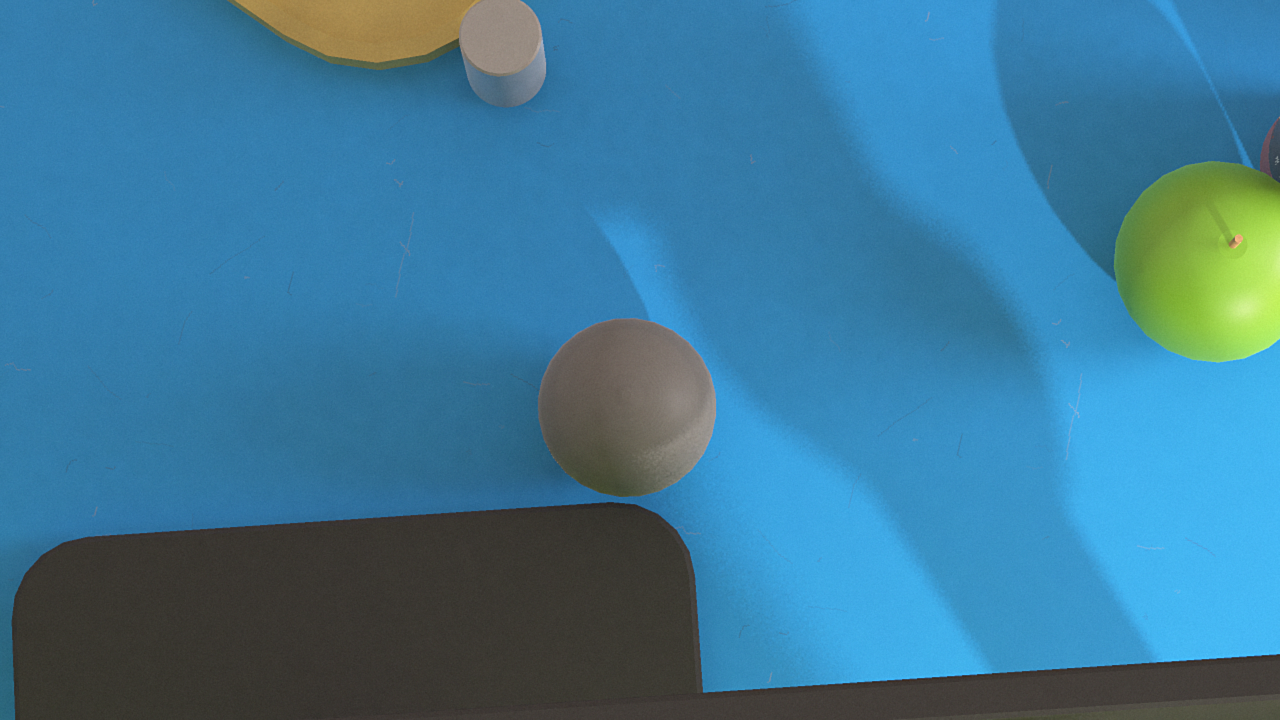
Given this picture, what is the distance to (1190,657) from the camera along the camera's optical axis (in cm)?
100.2

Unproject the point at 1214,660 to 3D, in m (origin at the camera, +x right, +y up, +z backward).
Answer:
(0.104, -0.054, -0.561)

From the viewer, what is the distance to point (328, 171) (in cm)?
102.7

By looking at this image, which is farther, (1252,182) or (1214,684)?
(1252,182)

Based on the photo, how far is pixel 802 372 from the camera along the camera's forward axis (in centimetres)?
101.7

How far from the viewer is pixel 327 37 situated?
1.023 meters

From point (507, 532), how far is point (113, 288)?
15.4 centimetres

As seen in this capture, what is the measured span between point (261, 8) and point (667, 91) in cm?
13.7

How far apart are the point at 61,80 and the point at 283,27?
0.077m

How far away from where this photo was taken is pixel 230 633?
0.995 meters

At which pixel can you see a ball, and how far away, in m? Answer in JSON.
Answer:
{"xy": [627, 407], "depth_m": 0.958}

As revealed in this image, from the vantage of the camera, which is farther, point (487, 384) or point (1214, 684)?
point (487, 384)

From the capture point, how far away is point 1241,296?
3.160ft

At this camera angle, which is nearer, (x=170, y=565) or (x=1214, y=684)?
(x=1214, y=684)

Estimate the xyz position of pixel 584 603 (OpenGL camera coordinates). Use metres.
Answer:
(-0.018, -0.078, -0.996)

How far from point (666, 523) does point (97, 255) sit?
208 millimetres

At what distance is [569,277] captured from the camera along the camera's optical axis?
1.022 metres

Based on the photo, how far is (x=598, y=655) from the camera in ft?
3.259
